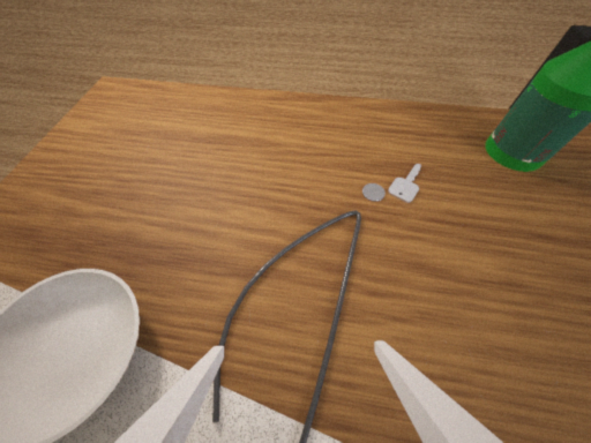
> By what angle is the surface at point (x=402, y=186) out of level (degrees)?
~0 deg
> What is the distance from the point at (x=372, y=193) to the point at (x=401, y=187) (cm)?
~3 cm
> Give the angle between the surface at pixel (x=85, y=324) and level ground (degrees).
~0 deg
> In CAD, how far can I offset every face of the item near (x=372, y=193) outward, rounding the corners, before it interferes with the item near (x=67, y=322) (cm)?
~24 cm
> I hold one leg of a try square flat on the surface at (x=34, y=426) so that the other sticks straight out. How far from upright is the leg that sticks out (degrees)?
~44 deg
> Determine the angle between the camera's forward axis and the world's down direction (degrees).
~32 deg
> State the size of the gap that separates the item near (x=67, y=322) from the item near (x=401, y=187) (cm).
~26 cm
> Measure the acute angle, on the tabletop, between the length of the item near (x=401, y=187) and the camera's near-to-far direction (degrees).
~37 deg
